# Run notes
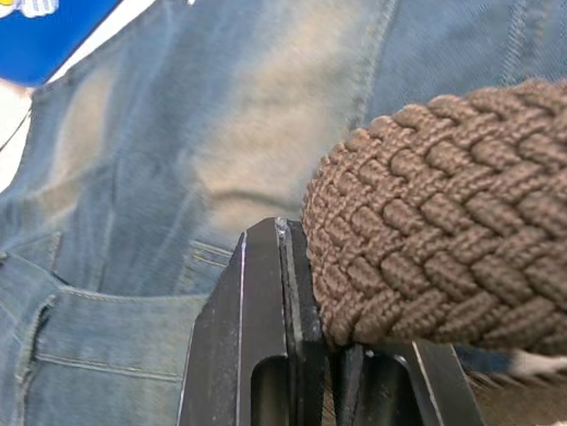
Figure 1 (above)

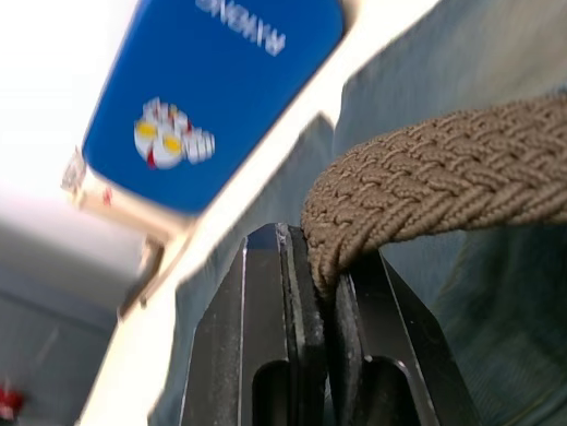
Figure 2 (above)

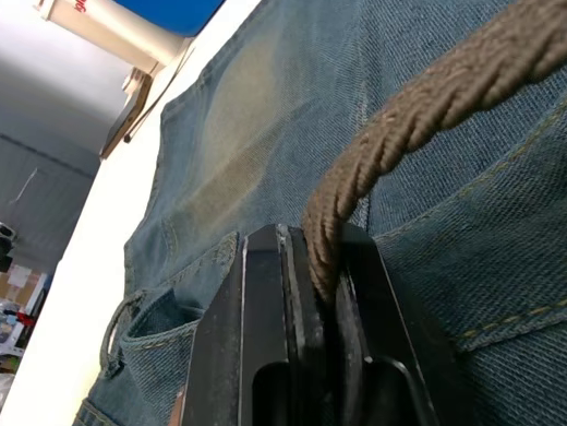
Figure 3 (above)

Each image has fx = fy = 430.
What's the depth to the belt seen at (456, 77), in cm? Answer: About 6.3cm.
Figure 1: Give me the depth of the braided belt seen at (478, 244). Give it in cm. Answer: About 5.5cm.
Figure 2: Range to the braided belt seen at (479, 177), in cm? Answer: About 6.3cm.
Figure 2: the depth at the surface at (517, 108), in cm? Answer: About 7.0cm.
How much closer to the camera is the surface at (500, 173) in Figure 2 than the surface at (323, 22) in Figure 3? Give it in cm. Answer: 17.5cm.
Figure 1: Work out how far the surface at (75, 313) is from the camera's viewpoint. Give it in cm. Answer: About 28.0cm.
